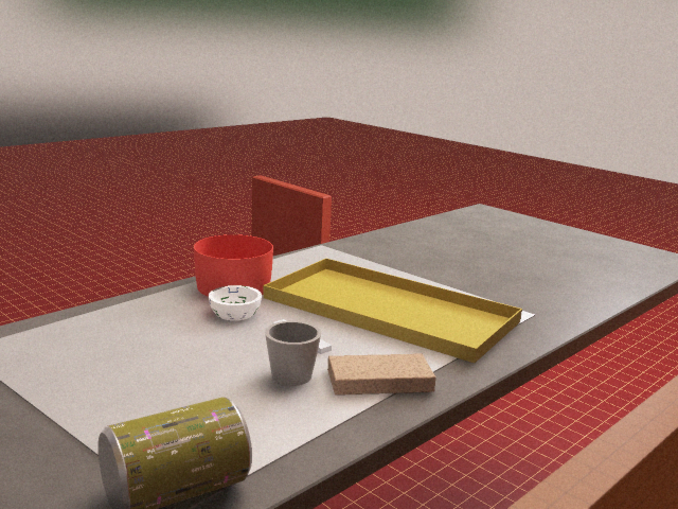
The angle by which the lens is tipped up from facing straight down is 72°.
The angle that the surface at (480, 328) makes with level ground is 0°.
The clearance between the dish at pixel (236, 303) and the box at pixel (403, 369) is 6 inches.
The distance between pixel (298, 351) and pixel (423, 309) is 12 inches.
